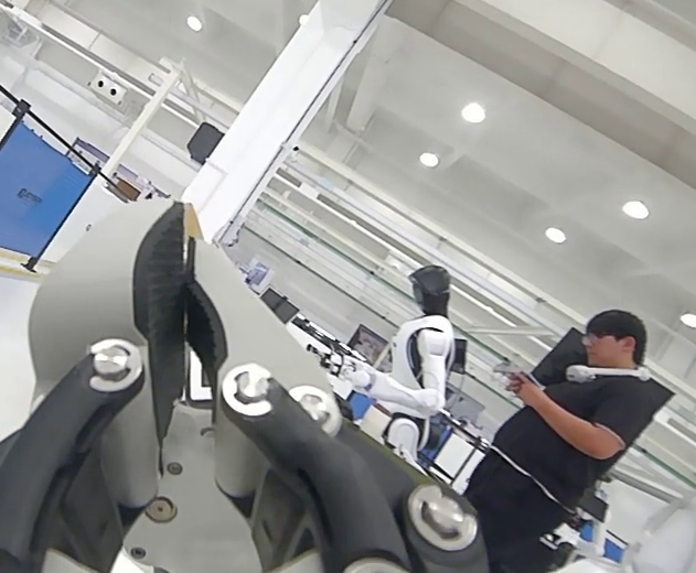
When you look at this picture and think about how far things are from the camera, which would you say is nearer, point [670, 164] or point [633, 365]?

point [633, 365]

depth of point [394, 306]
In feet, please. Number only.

27

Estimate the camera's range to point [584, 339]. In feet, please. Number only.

7

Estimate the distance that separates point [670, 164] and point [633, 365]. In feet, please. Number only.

18

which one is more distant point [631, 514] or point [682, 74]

point [631, 514]

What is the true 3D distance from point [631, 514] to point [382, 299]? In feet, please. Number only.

13

